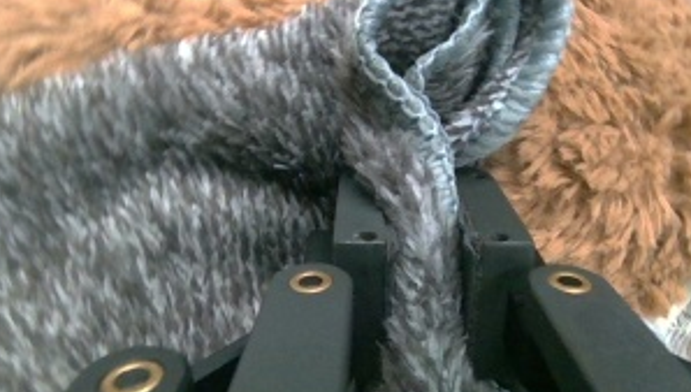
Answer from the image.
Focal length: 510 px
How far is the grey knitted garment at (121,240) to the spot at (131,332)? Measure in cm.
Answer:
2.0 cm.
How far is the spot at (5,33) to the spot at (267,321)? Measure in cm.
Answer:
11.2 cm.
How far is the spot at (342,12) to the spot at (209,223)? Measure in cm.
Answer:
5.4 cm.
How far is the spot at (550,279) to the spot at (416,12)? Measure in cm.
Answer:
6.2 cm.
